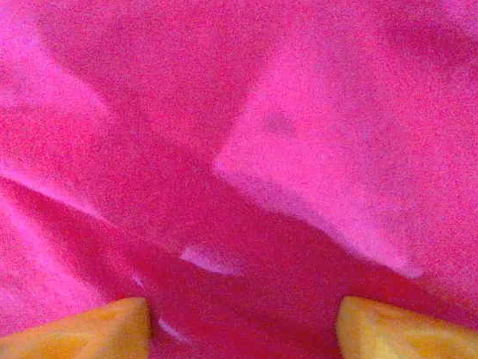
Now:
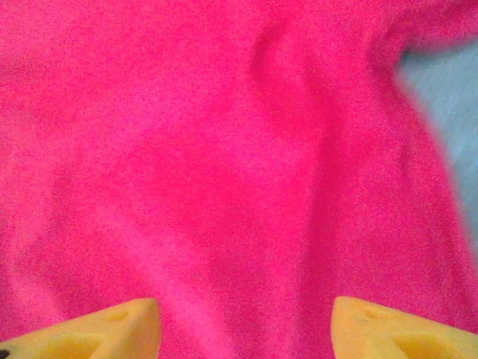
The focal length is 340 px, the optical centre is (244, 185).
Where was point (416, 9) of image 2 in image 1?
out of view
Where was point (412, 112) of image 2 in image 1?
out of view
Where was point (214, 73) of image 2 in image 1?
out of view
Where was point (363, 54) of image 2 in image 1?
out of view
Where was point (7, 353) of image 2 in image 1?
on the gripper
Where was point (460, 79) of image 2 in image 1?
out of view
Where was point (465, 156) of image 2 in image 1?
out of view
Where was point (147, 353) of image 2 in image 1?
on the gripper
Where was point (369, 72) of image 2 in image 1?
out of view
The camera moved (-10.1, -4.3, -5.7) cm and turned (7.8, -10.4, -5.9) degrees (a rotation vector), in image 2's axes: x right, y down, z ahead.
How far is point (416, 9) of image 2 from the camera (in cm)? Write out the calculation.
Match in image 1: out of view, so can't triangulate
Depth by eye ≈ 13.5 cm
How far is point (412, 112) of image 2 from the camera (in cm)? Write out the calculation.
Match in image 1: out of view, so can't triangulate
Depth by eye ≈ 14.3 cm
